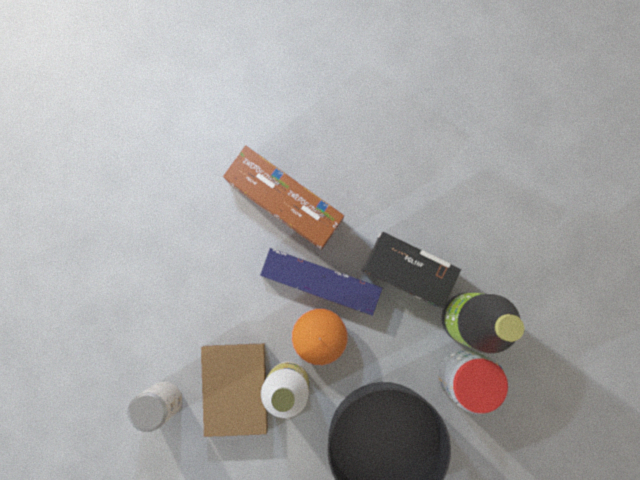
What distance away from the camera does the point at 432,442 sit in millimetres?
1282

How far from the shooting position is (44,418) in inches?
50.69

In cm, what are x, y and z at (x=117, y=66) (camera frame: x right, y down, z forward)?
(-30.7, -26.3, 131.5)

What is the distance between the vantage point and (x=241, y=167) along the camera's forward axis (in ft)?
3.978

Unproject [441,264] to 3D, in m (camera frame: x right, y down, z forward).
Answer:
(0.171, 0.034, 1.223)

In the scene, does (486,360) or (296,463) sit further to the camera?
(296,463)

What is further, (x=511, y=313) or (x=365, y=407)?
(x=365, y=407)

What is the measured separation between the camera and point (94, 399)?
128.9cm

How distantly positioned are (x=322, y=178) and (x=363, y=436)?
38.8cm

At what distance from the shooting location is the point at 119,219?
51.30 inches

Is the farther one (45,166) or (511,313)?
(45,166)

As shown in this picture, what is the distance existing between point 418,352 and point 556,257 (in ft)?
0.824

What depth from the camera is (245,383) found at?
1.254m

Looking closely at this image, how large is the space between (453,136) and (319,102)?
209 mm

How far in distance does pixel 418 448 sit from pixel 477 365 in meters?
0.204

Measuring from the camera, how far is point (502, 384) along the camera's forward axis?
3.765 feet

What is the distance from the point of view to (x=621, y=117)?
1.311 meters
